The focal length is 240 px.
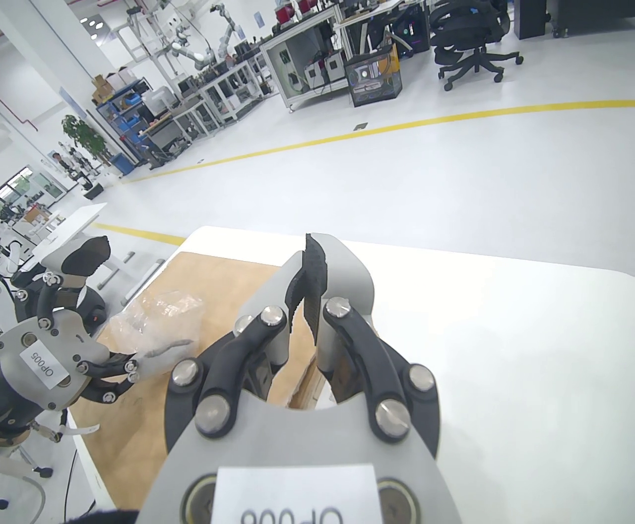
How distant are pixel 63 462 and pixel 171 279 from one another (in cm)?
174.1

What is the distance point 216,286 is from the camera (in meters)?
0.286

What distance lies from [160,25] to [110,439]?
20.199 feet

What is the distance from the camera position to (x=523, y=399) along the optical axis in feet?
0.731

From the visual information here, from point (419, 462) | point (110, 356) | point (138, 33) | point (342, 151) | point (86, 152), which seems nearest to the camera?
point (419, 462)

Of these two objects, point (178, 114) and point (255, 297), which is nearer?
point (255, 297)

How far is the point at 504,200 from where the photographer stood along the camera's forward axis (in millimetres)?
1067

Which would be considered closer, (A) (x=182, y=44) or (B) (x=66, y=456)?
(B) (x=66, y=456)

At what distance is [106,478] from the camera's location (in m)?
0.184

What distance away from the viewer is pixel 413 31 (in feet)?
8.863

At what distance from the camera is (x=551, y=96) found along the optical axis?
135.6cm

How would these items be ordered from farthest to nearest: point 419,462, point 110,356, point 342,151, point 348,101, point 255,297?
point 348,101 → point 342,151 → point 110,356 → point 255,297 → point 419,462

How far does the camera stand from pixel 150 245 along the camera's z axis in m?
2.400

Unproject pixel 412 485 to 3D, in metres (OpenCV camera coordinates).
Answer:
(0.022, 0.048, 0.046)

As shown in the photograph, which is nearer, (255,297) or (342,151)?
(255,297)

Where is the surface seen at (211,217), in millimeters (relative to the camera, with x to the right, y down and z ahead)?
(-906, -348, 2228)

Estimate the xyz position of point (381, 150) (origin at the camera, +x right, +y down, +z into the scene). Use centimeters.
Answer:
(54.9, -78.5, 176.5)

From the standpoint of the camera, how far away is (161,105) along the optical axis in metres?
4.314

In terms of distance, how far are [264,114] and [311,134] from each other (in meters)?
1.773

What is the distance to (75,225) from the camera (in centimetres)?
162.2

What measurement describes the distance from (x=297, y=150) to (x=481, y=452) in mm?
2527

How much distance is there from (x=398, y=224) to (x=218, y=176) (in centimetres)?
237.8

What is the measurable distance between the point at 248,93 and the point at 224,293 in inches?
203.19
